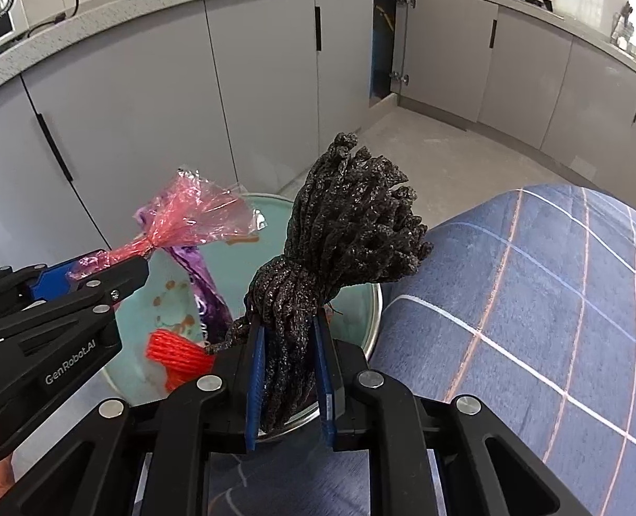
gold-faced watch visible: No
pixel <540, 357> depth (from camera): 17.7 centimeters
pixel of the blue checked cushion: <549, 315>
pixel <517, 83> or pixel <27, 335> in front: Pixel <27, 335>
